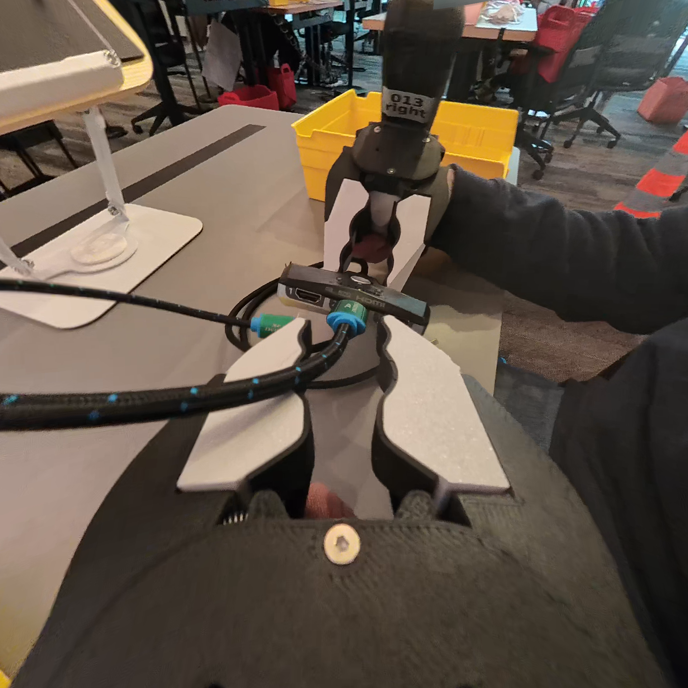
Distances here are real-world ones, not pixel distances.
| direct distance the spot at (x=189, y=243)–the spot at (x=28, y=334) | 19.8cm |
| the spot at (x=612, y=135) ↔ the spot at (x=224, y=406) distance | 415.2cm |
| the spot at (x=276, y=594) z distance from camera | 4.3cm |
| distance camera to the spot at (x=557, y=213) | 30.5cm |
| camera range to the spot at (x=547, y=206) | 30.7cm |
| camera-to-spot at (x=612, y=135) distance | 270.4cm |
